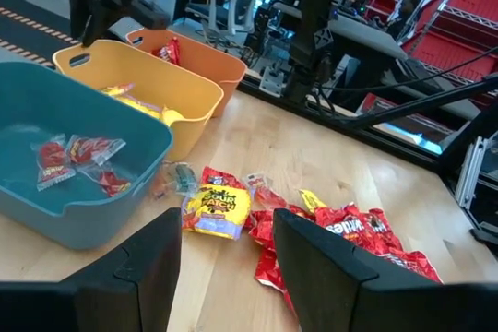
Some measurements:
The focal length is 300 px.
**For horizontal centring in the photo, must the yellow bin at (115, 65) travel left or right?**
right

**Will moving the gripper forward by 20 in overshoot the yellow bin at (115, 65) at the fingertips? Write 1 for yes and 0 for no.**
1

**Which way in the image should the gripper move, vertically, to back off from the yellow bin at (115, 65)? Reply with up or down.**
down

